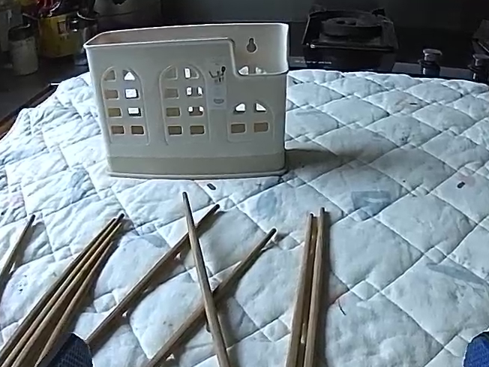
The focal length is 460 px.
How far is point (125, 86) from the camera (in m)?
0.42
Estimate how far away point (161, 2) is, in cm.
122.9
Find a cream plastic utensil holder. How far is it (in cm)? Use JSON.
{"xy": [190, 101], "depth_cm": 43.0}
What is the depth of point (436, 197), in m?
0.44
